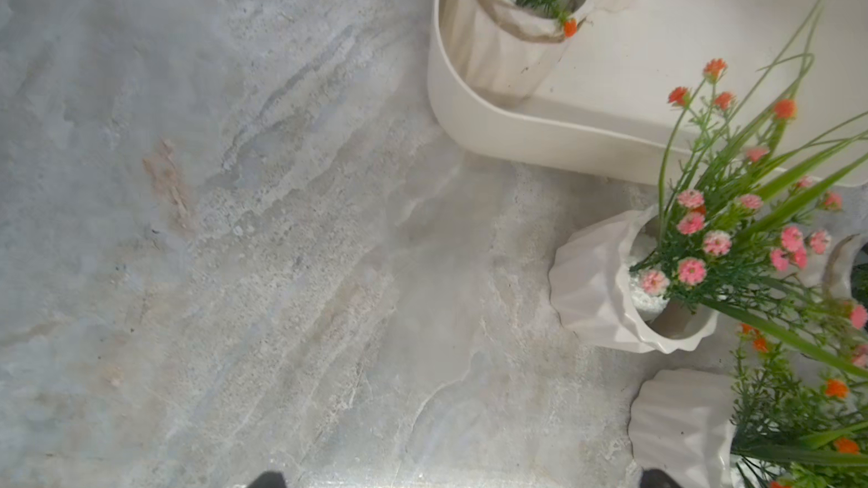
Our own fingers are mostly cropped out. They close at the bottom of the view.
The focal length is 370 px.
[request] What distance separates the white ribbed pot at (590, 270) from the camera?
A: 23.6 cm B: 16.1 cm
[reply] A
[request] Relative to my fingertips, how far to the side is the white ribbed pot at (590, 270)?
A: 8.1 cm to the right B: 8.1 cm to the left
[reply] A
